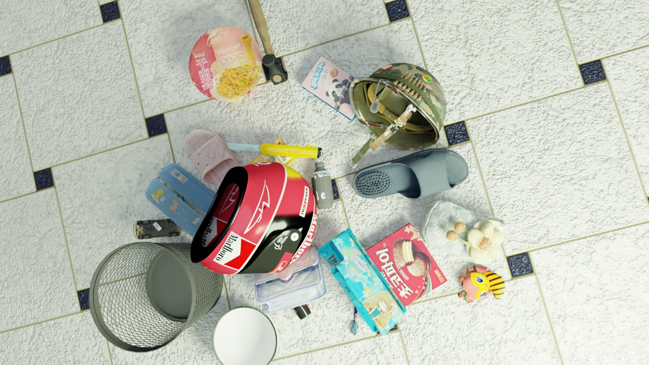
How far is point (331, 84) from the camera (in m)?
1.10
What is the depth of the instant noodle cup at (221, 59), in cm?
113.1
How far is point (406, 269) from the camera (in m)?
1.05
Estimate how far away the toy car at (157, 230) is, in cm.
114.2
